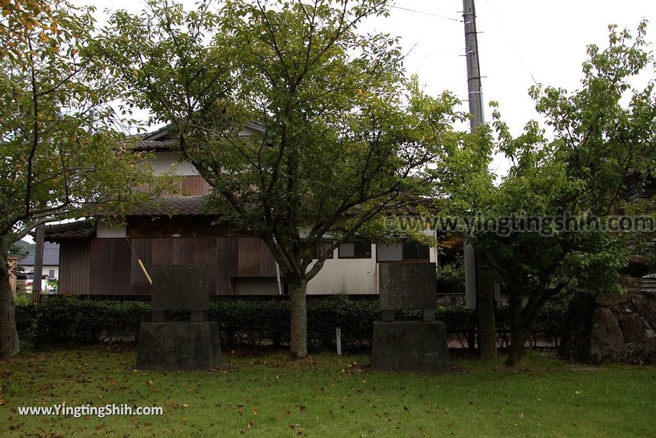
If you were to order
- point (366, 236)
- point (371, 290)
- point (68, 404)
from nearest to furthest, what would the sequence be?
point (68, 404) < point (366, 236) < point (371, 290)

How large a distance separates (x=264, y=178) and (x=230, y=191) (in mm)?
969

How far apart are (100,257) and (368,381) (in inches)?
424

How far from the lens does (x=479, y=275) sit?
35.6ft

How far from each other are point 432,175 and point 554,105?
7.89ft

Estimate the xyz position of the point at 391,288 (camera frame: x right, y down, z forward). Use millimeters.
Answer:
(1223, 1348, 10023)

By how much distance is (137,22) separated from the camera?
1012cm

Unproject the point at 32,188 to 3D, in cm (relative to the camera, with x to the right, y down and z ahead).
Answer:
(-501, -52, 877)

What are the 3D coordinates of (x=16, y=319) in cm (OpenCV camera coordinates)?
(-775, 251, 1288)

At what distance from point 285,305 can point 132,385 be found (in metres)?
4.36

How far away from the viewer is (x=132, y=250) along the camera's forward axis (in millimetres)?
15773

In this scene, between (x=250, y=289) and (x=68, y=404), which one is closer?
(x=68, y=404)

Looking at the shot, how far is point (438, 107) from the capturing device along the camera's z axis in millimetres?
8930

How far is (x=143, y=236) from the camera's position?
1600 cm

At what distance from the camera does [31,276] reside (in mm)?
53250

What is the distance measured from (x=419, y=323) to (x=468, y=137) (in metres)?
3.62

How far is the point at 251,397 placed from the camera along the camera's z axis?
302 inches

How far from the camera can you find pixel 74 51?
7527 millimetres

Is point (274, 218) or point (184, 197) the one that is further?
point (184, 197)

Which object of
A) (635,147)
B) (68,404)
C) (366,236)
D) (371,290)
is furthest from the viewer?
(371,290)

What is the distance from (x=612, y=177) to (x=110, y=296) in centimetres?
1398

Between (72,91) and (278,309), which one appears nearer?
(72,91)

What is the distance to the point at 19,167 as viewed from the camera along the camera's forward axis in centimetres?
829
